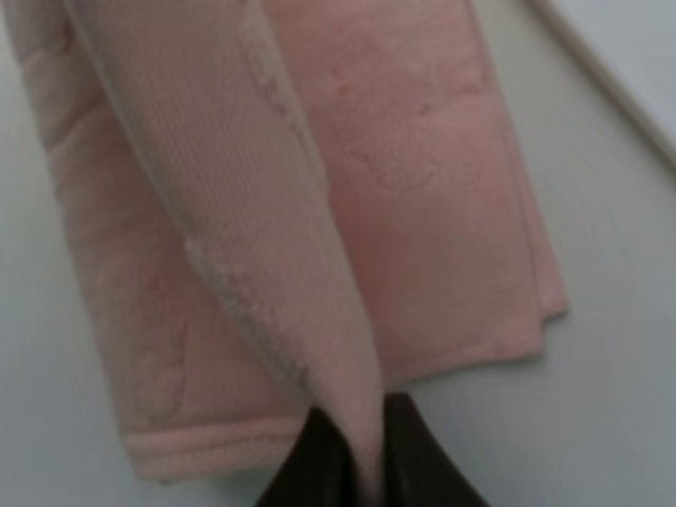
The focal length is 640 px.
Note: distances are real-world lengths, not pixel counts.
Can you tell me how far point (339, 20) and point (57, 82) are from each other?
0.241ft

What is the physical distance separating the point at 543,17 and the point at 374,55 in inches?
1.85

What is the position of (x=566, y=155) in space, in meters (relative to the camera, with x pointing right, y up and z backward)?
(0.061, 0.027, -0.176)

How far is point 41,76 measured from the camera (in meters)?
0.165

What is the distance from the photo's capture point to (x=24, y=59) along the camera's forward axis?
0.542 ft

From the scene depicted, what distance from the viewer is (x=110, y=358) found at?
16.7 cm

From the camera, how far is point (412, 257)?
16.8 centimetres

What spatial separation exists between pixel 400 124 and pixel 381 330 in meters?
0.054

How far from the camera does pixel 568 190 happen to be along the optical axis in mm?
176

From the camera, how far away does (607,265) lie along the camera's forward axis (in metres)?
0.178

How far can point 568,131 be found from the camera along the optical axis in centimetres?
17.5

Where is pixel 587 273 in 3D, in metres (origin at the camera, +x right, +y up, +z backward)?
(0.068, -0.005, -0.177)

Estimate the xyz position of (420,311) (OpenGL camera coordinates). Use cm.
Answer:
(2.1, -1.4, -16.8)

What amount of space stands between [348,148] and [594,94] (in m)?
0.069

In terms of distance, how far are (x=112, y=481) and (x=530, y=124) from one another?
14.8 centimetres

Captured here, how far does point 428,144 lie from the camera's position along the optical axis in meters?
0.167

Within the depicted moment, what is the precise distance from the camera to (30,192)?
17.0cm
